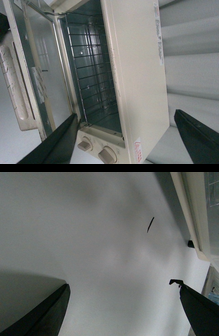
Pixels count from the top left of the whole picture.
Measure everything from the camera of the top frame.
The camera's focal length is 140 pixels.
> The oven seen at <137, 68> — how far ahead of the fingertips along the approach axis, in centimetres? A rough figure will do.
16 centimetres
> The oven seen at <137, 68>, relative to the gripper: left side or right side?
right
